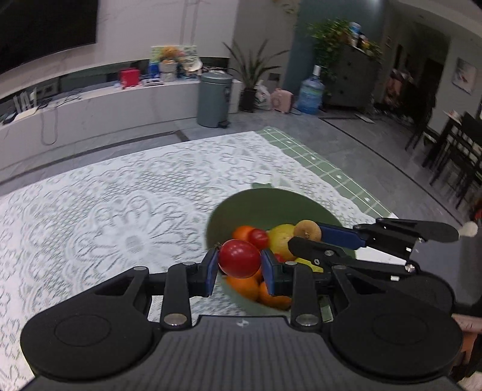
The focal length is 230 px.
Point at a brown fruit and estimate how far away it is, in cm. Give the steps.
Pixel: (307, 230)
Edge pixels: (294, 226), (321, 232)
Apparent span = √((321 − 294)² + (232 − 226)²) = 28 px
Actual span ≈ 2.5 cm
Depth = focal length × actual span ÷ apparent span = 230 × 2.5 ÷ 28 = 20.5 cm
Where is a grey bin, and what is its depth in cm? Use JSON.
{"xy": [215, 101], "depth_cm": 152.6}
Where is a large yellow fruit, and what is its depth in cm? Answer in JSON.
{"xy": [280, 237], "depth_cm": 30.3}
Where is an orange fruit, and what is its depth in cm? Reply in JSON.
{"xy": [242, 233], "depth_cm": 32.1}
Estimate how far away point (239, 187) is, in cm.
46.7
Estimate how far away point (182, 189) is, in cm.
43.3
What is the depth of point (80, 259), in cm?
27.4
